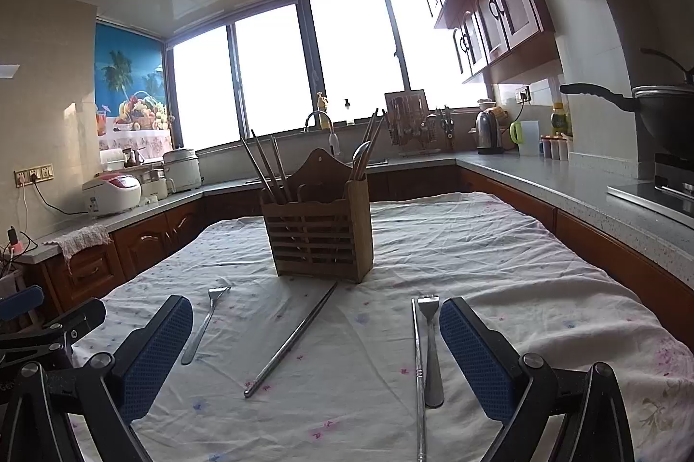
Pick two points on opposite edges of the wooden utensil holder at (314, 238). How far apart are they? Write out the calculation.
True size ≈ 15.6 cm
Opposite edges: (270, 243), (371, 229)
Size in the image = √((371 − 270)² + (243 − 229)²) = 102 px
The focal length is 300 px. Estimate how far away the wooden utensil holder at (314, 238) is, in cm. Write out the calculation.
Distance = focal length × true size / size in the image = 300 × 15.6 / 102 = 45.9 cm
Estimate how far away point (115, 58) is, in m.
1.67
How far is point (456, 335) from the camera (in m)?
0.09
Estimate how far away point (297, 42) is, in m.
2.08
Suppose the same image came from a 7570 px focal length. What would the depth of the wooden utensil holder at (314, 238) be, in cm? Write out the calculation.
Distance = focal length × true size / size in the image = 7570 × 15.6 / 102 = 1157.8 cm
